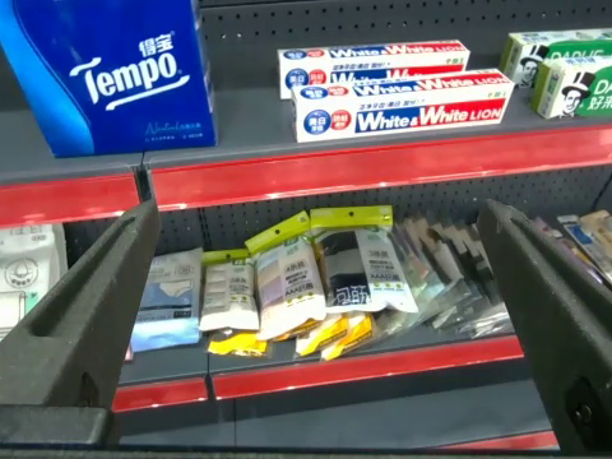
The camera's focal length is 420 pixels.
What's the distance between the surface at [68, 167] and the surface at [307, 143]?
about 22.7 centimetres
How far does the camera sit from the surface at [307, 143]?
about 39.8 centimetres
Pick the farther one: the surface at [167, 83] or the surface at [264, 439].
the surface at [264, 439]
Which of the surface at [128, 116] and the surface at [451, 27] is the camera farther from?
the surface at [451, 27]
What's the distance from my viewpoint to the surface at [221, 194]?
about 39.4 centimetres
